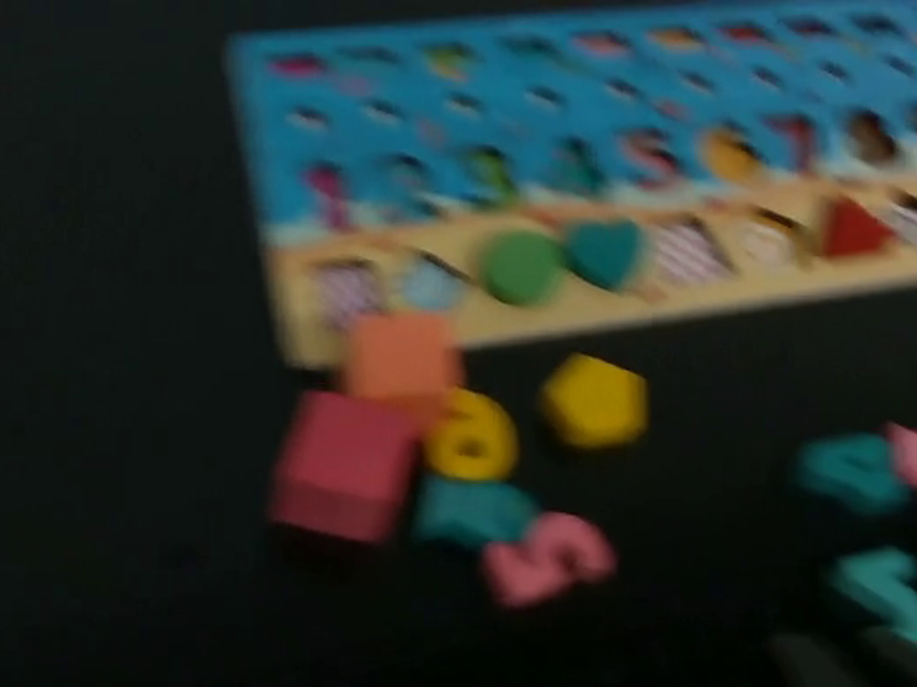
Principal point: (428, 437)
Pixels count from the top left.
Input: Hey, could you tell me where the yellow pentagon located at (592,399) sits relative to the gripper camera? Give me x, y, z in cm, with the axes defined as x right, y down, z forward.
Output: 6.7, -1.6, 44.4
